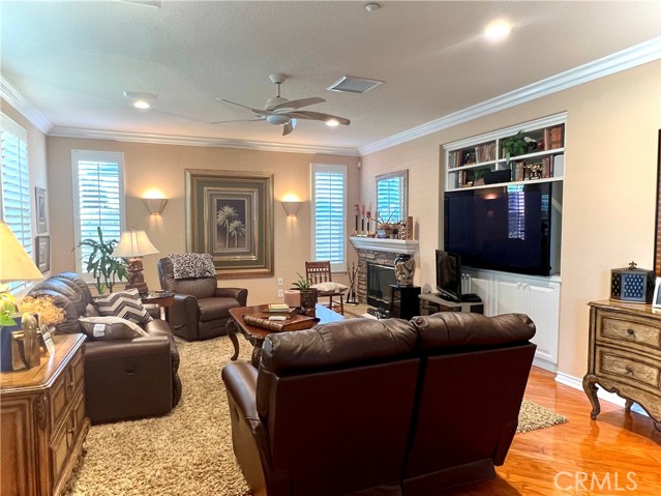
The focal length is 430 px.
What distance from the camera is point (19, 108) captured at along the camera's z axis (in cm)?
456

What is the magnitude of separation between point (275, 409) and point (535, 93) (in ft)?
12.9

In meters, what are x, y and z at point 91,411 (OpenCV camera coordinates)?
(-1.67, 1.14, 3.00)

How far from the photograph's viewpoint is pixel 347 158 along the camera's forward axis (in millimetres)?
7586

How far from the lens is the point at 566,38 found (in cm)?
305

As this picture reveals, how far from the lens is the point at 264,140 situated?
6.76 m

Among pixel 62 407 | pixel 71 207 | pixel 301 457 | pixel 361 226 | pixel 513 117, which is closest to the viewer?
pixel 301 457

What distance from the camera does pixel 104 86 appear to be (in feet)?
13.4

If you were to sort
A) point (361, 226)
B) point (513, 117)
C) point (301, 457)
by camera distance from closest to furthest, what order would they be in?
1. point (301, 457)
2. point (513, 117)
3. point (361, 226)

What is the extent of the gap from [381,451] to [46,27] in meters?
3.35

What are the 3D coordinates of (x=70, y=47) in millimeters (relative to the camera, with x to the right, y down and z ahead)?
(-1931, -1492, 3186)

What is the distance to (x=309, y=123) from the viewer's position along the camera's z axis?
5598 mm

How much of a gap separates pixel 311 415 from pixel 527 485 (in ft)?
4.78

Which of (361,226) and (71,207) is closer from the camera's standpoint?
(71,207)

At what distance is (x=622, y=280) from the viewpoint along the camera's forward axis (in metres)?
3.23

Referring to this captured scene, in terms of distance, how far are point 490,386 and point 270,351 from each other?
1.17 meters

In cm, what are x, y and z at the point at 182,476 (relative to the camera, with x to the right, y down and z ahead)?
(-84, 131, 245)

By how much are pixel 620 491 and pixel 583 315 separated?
1.70m

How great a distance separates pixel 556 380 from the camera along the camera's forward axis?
400cm

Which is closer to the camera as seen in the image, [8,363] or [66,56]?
[8,363]

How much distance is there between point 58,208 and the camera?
5958 millimetres

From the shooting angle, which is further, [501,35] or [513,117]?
[513,117]

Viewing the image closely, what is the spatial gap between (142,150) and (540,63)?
5310 mm
